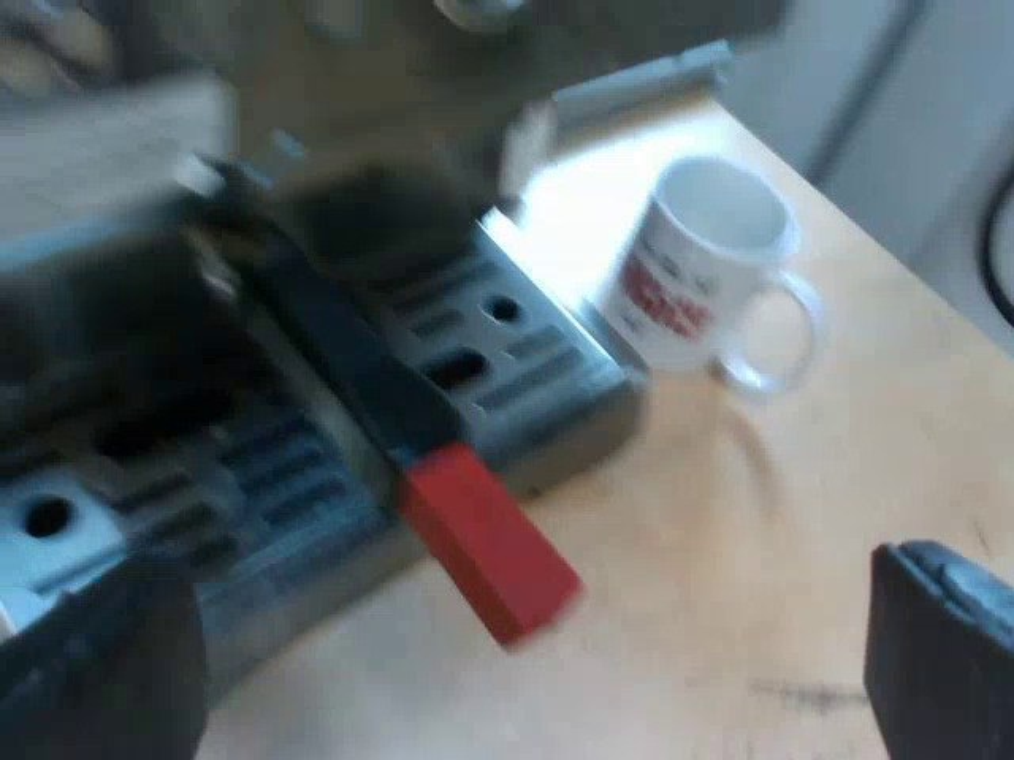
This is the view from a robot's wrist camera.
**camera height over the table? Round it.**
~37 cm.

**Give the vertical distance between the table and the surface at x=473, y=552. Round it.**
~19 cm.

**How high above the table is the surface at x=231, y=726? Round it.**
~0 cm.

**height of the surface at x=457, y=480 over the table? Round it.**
~19 cm.

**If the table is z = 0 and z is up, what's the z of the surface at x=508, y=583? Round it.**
~19 cm.

